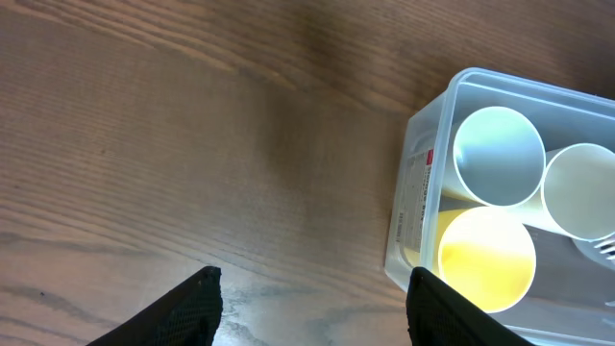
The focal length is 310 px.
<question>The yellow cup seen at column 485, row 259: still ahead of the fingertips after they advance 8 centimetres in the direction they face? Reply YES or NO.</question>
<answer>YES</answer>
<question>Which direction and how far sideways to align the fingertips with the container seen at column 562, row 315? Round it.</question>
<answer>right: 26 centimetres</answer>
<question>10 centimetres forward along the gripper axis — would that still leave it short of the container seen at column 562, row 315? Reply YES or NO.</question>
<answer>YES</answer>
<question>How far above or below the gripper's pointing line is the container seen at column 562, row 315 in the wrist camera image? Round it.</question>
<answer>down: 20 centimetres</answer>
<question>Find the left/right offset of the yellow cup seen at column 485, row 259 relative to the tips of the gripper. Round it.</question>
<answer>right: 14 centimetres</answer>
